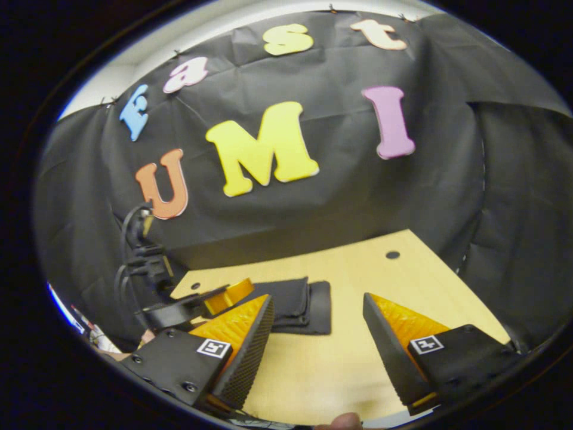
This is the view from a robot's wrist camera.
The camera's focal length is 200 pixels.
Operator: Would the surface at (204,208) be farther from the viewpoint than the surface at (298,335)?
Robot: yes
Operator: Need depth of the surface at (476,192) from the camera. Tell me briefly.
Robot: Around 57.6 centimeters.
Operator: What is the depth value of the surface at (178,174)? Answer in a sentence.
Robot: It's about 72.5 centimeters away.
Operator: How far is the surface at (329,75) from me, looking through this camera? Answer in a sentence.
Robot: Its depth is about 55.8 centimeters.
Operator: depth of the surface at (379,104)
Answer in a sentence.
Robot: It's about 55.2 centimeters away.
Operator: Does the surface at (403,164) fall at a range of less than 90 centimeters from the camera?
Robot: yes
